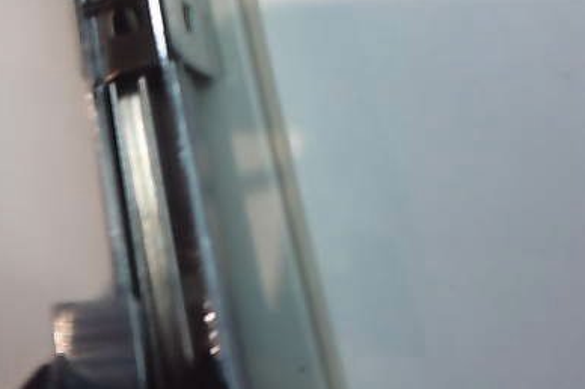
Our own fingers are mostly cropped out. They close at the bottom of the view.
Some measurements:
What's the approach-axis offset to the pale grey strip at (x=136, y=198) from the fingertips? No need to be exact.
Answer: 23 mm
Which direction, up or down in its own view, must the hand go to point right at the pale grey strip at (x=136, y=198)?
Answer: Up
